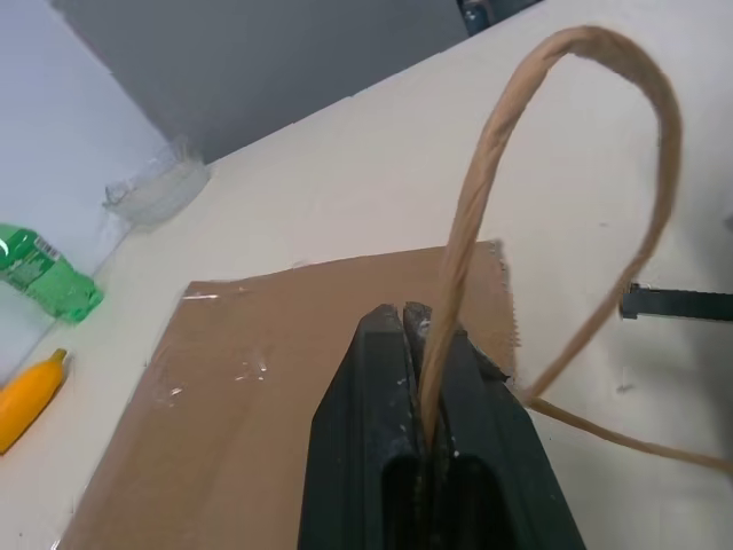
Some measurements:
Which one is deeper in the image, the spot at (x=25, y=355) or the spot at (x=201, y=197)? the spot at (x=201, y=197)
Report the depth value at the spot at (x=519, y=410). 64 millimetres
Depth of the spot at (x=242, y=369) from the viewer? 290 millimetres
So how far away from us is the spot at (x=150, y=368) in this picture? 368 millimetres
